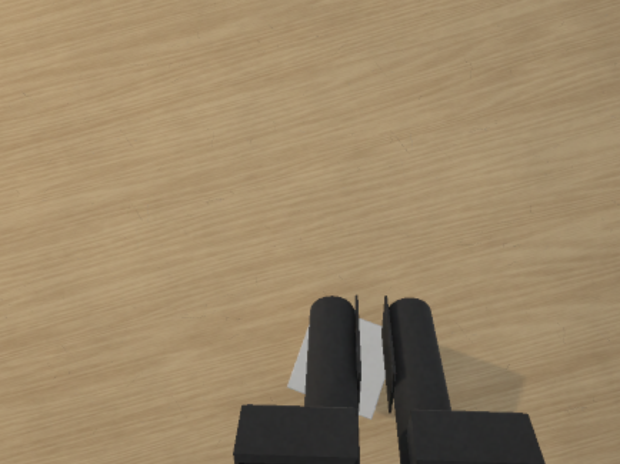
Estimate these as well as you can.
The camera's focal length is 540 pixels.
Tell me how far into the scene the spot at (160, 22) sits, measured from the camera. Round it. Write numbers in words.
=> Forty-six centimetres.
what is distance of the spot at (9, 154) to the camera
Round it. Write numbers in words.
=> Forty-four centimetres.
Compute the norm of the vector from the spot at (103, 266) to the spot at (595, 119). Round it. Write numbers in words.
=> Forty centimetres.
